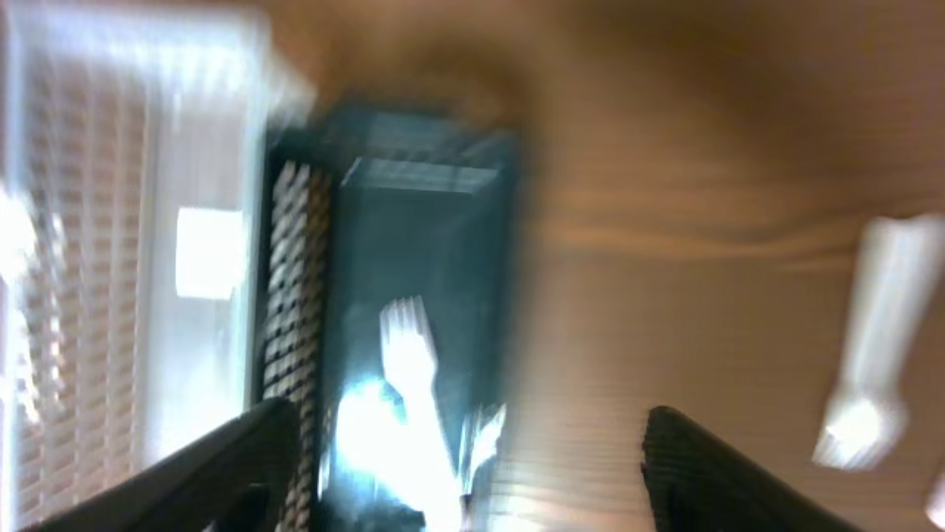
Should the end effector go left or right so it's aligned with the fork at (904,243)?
Right, that's it.

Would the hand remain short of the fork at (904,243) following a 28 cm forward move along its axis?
No.

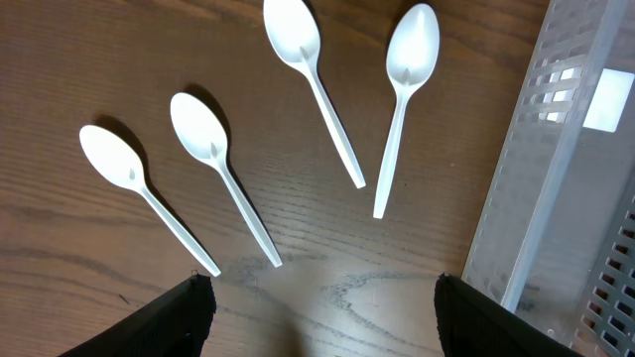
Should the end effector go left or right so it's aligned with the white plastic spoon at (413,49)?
Right, that's it.

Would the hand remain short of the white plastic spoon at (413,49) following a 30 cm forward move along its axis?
No.

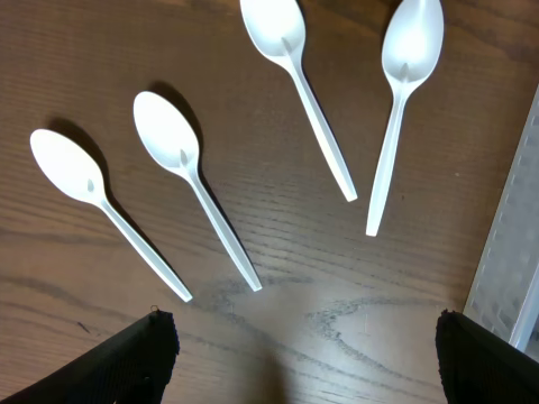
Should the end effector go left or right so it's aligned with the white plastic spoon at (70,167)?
Left, that's it.

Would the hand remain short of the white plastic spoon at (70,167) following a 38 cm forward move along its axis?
No.

